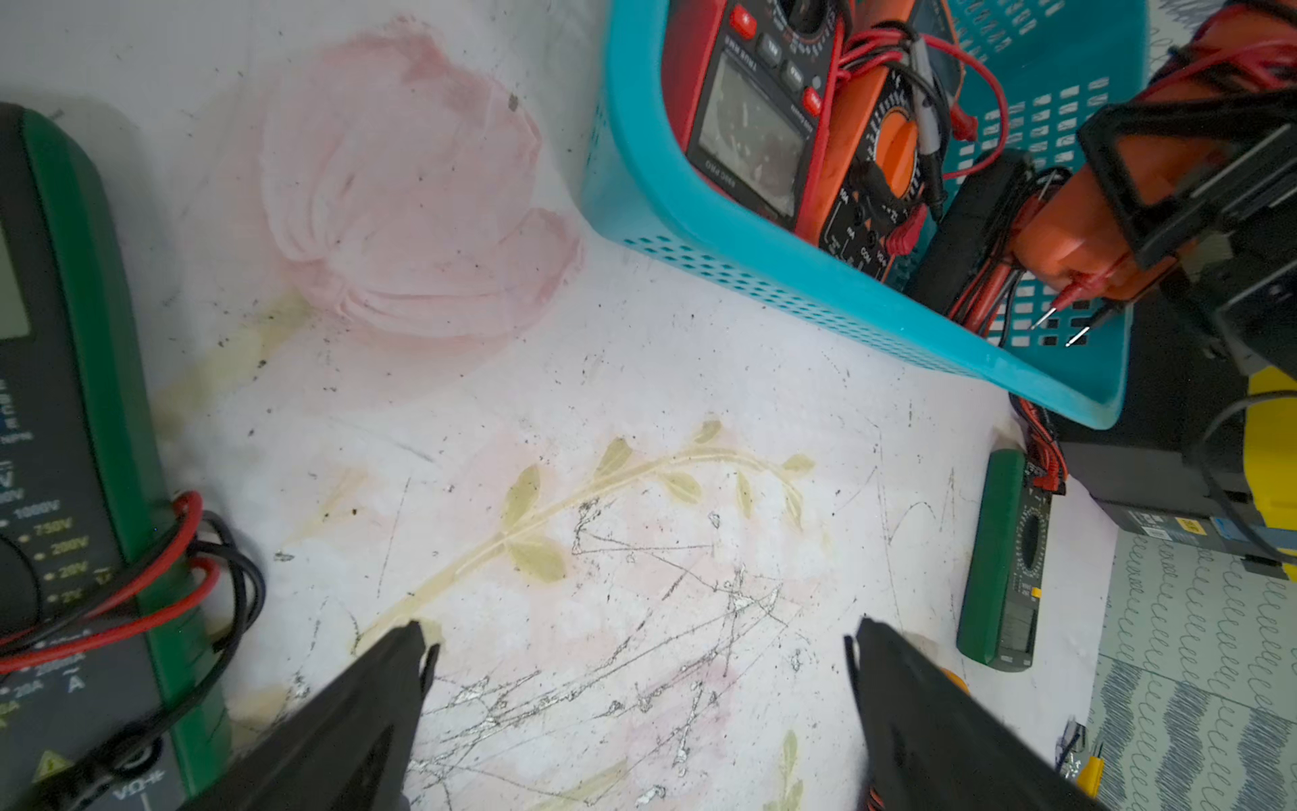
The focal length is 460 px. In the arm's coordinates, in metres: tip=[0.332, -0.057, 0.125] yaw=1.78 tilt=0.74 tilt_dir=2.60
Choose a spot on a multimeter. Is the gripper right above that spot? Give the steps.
Multimeter: pixel (1054, 235)
Spot straight below the gripper: (502, 539)
Error right in the image ≈ 0.240 m
Error up in the image ≈ 0.129 m
Image right, in the arm's axes = (cos(yaw), sin(yaw)) = (cos(1.78), sin(1.78)) = (-0.208, 0.978)
Image up, in the arm's axes = (-sin(yaw), cos(yaw)) = (-0.978, -0.208)
Move = error right · image right + error up · image up = 0.240 · (-0.208, 0.978) + 0.129 · (-0.978, -0.208) = (-0.176, 0.208) m
Goal = tip + move = (0.332, -0.057) + (-0.176, 0.208) = (0.156, 0.151) m
Distance to move = √((-0.176)² + 0.208²) = 0.272 m
Lined up (within 0.02 m)? 0.272 ≥ 0.02, so no
